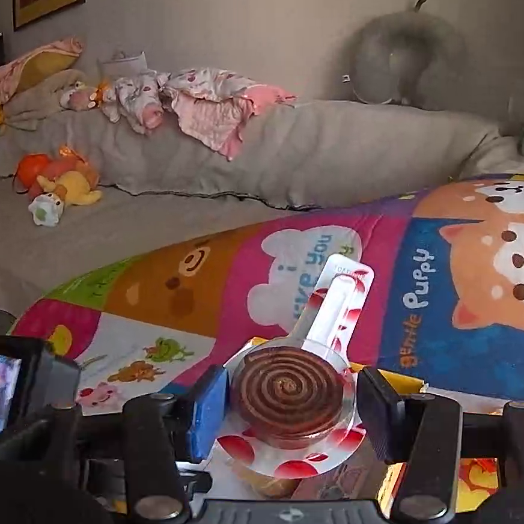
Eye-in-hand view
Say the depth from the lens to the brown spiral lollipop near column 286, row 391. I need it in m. I'd estimate 0.133 meters.
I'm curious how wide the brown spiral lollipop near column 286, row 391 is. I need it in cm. Probably around 3.2 centimeters.
